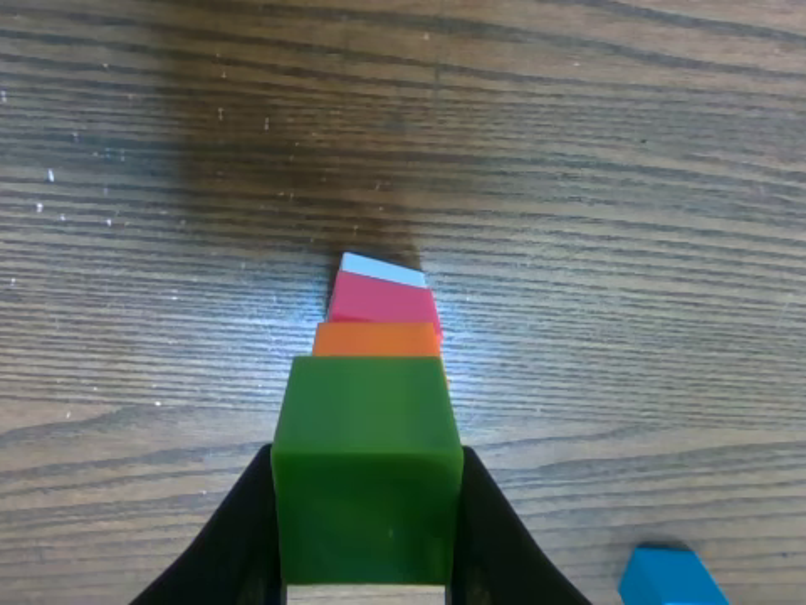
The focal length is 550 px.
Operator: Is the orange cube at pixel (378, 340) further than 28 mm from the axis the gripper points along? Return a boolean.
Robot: false
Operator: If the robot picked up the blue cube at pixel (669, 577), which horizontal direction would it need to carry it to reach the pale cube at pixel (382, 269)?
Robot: left
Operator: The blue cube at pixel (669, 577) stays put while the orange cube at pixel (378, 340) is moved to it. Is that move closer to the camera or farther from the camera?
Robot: farther
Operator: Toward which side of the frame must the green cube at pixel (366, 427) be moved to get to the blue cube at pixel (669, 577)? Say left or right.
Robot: right
